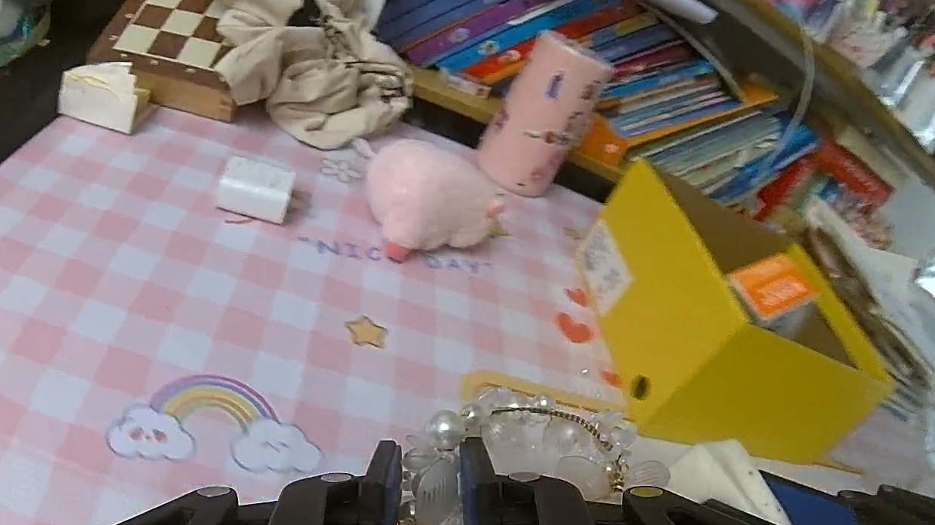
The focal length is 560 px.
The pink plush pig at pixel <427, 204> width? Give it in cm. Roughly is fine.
It's about 10cm across.
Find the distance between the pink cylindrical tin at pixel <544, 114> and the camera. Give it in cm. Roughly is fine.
The depth is 52cm.
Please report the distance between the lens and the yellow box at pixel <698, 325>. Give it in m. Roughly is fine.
Somewhere near 0.35m.
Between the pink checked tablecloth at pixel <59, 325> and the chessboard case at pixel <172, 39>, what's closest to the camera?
The pink checked tablecloth.
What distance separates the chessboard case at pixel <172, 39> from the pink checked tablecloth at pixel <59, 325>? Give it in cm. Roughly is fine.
Roughly 30cm.
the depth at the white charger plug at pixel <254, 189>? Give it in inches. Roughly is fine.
Close to 14in.
